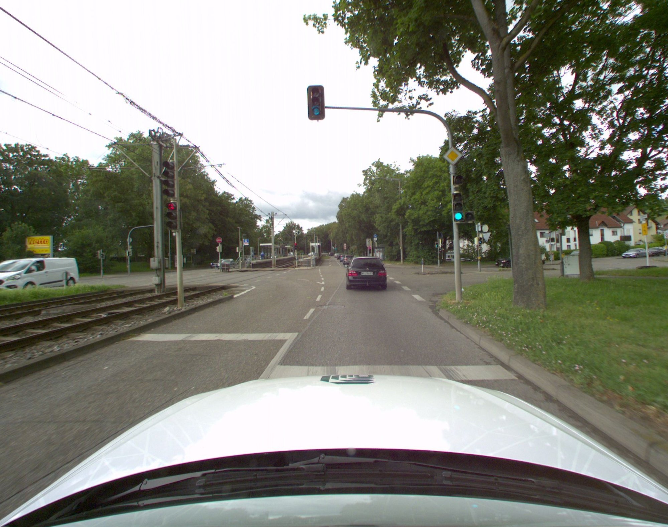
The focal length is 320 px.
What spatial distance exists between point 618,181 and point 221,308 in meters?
12.4

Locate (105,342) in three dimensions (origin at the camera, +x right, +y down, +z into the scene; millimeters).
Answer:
(-4054, 1380, 5931)

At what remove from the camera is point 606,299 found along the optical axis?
7.49 meters

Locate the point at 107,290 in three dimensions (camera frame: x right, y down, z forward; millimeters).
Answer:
(-11329, 1314, 16623)

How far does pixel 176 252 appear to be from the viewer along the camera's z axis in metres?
9.76

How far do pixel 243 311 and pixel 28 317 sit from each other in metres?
6.57

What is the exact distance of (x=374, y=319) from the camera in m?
7.64

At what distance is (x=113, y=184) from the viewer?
49683mm

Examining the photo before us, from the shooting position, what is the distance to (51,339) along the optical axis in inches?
264

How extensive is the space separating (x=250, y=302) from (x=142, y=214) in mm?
48234

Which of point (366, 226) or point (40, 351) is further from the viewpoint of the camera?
point (366, 226)

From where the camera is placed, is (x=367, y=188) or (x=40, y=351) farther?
(x=367, y=188)

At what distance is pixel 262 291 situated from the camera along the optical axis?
46.2ft

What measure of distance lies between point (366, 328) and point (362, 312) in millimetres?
1965

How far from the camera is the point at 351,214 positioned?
57703mm

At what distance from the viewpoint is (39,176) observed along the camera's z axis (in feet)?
150

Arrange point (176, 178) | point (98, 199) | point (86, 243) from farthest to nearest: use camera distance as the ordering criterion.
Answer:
point (98, 199), point (86, 243), point (176, 178)

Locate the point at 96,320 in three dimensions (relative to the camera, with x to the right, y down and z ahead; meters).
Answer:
(-5.57, 1.32, 7.83)

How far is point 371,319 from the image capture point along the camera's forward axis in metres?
7.67

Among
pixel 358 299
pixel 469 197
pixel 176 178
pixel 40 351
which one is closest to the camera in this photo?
pixel 40 351

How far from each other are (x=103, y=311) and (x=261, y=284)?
808cm

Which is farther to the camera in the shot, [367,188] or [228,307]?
[367,188]

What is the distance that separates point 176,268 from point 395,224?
36.2m
